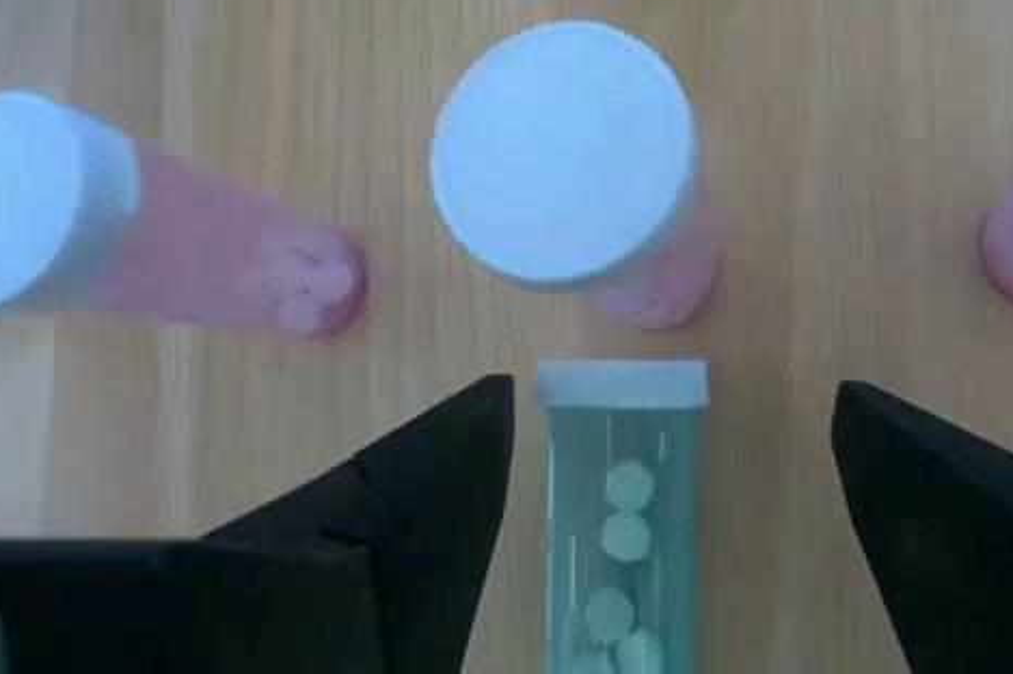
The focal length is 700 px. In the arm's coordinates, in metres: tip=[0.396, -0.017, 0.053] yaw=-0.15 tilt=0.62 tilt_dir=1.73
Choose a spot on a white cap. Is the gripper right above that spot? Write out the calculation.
White cap: at (29, 186)
Spot straight below the gripper: (677, 413)
Gap right in the image ~ -0.069 m
Gap up in the image ~ 0.024 m
Image right, in the arm's axes = (cos(yaw), sin(yaw)) = (cos(-0.15), sin(-0.15)) = (0.989, -0.149)
Image up, in the arm's axes = (-sin(yaw), cos(yaw)) = (0.149, 0.989)
Move = gap right * image right + gap up * image up = -0.069 * (0.989, -0.149) + 0.024 * (0.149, 0.989) = (-0.065, 0.034) m
Target = tip + move = (0.396, -0.017) + (-0.065, 0.034) = (0.331, 0.017) m
Distance to move = sqrt((-0.065)**2 + 0.034**2) = 0.073 m
Lined up (within 0.02 m)? 0.073 >= 0.02, so no
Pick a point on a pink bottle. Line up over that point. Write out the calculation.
Pink bottle: at (72, 223)
Spot straight below the gripper: (677, 413)
Gap right in the image ~ -0.063 m
Gap up in the image ~ 0.020 m
Image right, in the arm's axes = (cos(yaw), sin(yaw)) = (cos(-0.15), sin(-0.15)) = (0.989, -0.149)
Image up, in the arm's axes = (-sin(yaw), cos(yaw)) = (0.149, 0.989)
Move = gap right * image right + gap up * image up = -0.063 * (0.989, -0.149) + 0.020 * (0.149, 0.989) = (-0.059, 0.029) m
Target = tip + move = (0.396, -0.017) + (-0.059, 0.029) = (0.337, 0.012) m
Distance to move = sqrt((-0.059)**2 + 0.029**2) = 0.066 m
Lined up already (within 0.02 m)? 0.066 >= 0.02, so no
